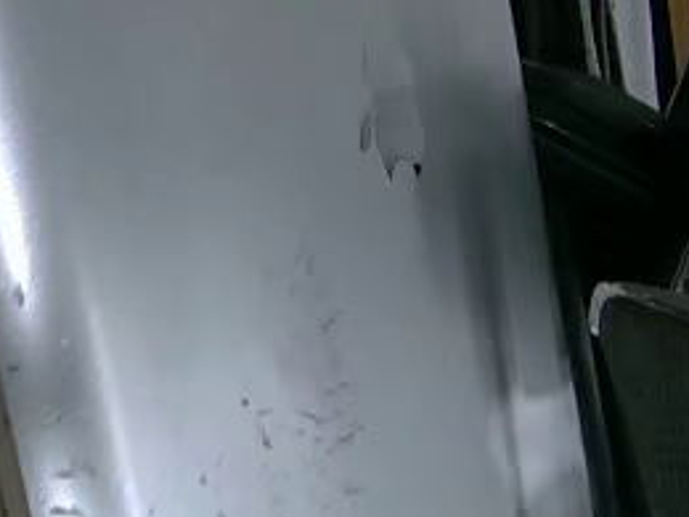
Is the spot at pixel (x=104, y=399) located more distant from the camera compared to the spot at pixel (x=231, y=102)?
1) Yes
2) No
2

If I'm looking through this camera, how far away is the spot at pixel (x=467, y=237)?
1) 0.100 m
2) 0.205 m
2

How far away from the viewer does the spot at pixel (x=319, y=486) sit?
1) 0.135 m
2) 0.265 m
1

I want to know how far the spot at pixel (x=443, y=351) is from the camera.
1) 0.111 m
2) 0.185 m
2

